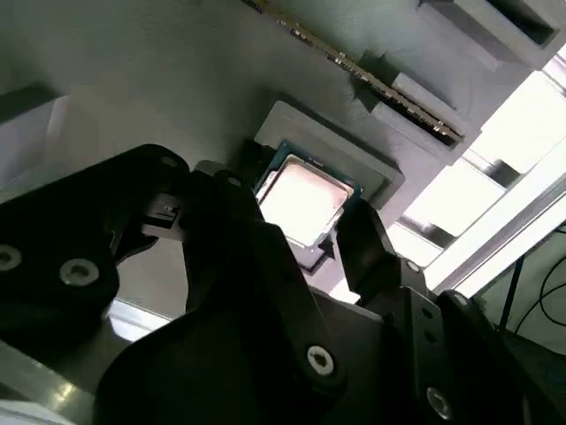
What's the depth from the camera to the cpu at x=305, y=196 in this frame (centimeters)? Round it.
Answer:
around 14 centimeters
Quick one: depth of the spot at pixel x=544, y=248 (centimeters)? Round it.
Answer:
around 105 centimeters
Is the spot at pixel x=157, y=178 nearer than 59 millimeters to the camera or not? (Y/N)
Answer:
N
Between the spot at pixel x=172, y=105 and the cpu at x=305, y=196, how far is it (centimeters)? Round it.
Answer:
around 6 centimeters
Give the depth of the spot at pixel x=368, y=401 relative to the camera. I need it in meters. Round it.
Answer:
around 0.07 meters
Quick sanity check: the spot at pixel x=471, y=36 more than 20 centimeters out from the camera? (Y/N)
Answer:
N
